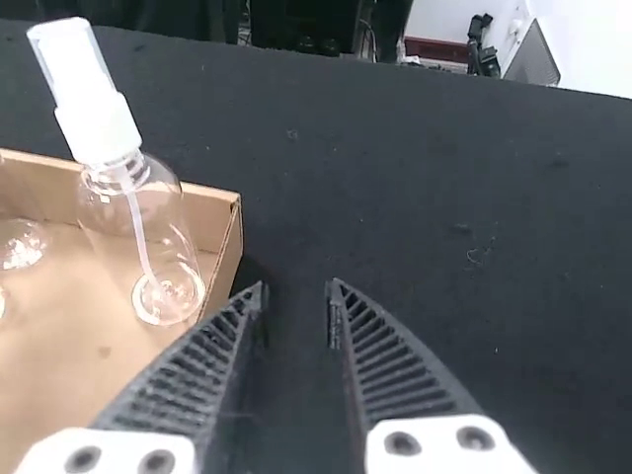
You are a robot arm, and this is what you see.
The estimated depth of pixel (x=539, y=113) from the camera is 0.399 meters.
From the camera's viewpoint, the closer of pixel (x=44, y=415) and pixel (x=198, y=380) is pixel (x=198, y=380).
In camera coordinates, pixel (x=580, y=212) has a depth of 0.333 meters.
